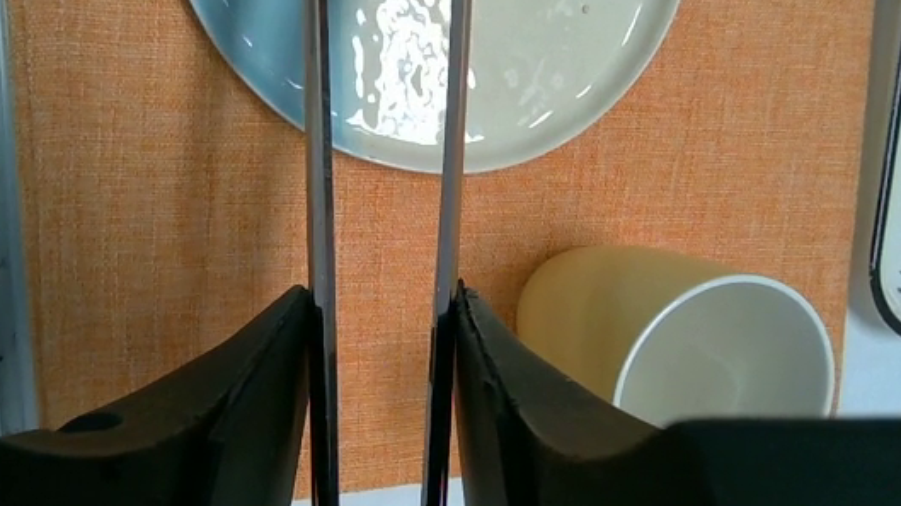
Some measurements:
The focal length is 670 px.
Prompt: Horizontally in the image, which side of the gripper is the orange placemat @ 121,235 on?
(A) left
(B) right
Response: A

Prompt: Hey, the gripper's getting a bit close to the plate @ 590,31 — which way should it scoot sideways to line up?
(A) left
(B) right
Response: B

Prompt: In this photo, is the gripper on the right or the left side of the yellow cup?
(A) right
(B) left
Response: B

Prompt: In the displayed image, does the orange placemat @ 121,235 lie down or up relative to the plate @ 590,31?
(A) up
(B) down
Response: B

